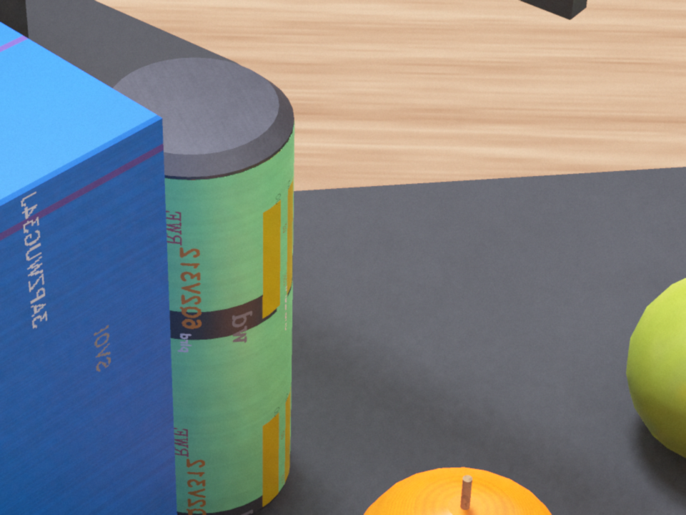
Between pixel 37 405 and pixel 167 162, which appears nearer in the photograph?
pixel 37 405

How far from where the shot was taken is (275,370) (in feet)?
1.826

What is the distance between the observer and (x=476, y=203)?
712mm

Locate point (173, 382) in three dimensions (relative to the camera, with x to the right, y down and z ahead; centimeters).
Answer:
(-4.6, 3.4, 54.4)

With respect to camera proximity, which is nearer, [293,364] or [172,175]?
[172,175]

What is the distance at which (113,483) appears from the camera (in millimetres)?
477

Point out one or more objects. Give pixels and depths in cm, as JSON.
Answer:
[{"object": "can", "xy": [226, 277], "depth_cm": 52.2}]

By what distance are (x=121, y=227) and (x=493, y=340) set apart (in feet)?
0.792

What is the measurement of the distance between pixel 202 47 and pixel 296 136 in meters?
0.058

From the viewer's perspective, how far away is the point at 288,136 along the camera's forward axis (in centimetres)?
51.5

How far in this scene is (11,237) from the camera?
0.410 metres

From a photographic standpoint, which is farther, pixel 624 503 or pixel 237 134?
pixel 624 503

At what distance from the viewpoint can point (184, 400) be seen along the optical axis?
547 mm

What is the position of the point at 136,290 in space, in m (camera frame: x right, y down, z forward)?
(-0.047, 0.007, 0.449)

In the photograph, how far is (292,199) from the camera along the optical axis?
1.750 feet

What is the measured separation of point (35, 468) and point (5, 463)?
11 mm

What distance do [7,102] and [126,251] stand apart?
4.2cm

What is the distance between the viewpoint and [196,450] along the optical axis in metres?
0.559
